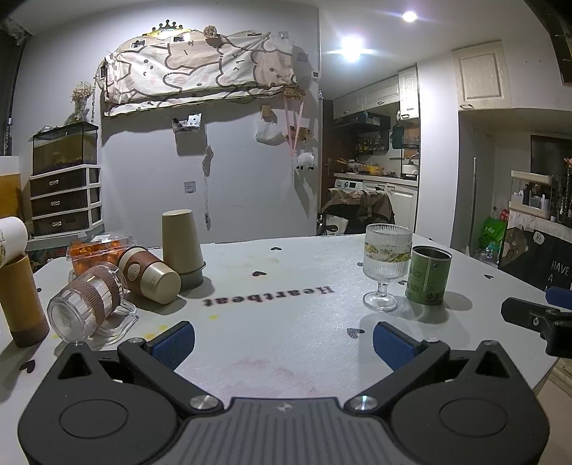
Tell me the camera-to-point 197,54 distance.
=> 104.4 cm, roughly.
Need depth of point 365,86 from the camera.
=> Close to 261.9 cm.
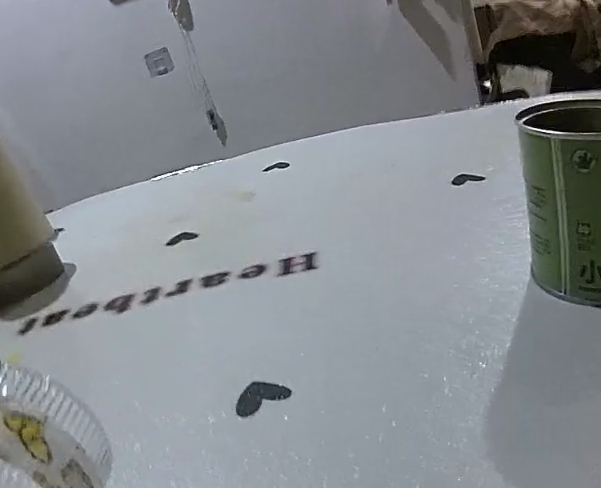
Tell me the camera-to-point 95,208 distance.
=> 64.1 cm, roughly.
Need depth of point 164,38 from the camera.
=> Close to 118.7 cm.
